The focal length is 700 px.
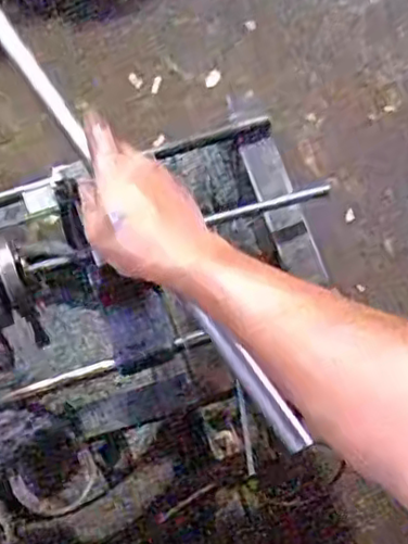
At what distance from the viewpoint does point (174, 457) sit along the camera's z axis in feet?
2.387

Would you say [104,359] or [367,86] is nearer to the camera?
[104,359]

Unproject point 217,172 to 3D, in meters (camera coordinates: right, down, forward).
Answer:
(0.014, -0.112, 0.818)

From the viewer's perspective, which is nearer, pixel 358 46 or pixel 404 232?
pixel 404 232

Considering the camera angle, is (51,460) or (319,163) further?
(319,163)

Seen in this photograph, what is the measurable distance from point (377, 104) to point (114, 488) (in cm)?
118.7

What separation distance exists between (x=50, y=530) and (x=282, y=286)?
41.6cm

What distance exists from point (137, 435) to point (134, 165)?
326mm

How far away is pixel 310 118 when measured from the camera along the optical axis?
1.596 metres

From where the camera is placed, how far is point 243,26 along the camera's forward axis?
1706mm

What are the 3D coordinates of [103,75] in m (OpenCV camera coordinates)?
(-0.240, -0.461, 1.703)

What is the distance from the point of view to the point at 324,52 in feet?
5.675

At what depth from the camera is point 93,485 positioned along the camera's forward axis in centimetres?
70.7

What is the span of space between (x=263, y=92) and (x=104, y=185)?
122.2 centimetres

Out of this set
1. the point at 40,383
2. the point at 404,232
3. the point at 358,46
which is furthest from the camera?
the point at 358,46

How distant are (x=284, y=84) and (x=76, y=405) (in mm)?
1126

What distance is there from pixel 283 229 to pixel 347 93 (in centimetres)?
97.0

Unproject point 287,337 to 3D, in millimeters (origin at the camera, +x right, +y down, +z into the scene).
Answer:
(45, 36, 387)

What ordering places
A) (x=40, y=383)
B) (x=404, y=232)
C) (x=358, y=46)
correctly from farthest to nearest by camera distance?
(x=358, y=46) > (x=404, y=232) > (x=40, y=383)

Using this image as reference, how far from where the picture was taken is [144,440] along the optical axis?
727 mm

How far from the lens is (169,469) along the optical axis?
72.9 cm

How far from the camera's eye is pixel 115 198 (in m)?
0.492

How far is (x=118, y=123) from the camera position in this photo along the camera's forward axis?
171.2 cm
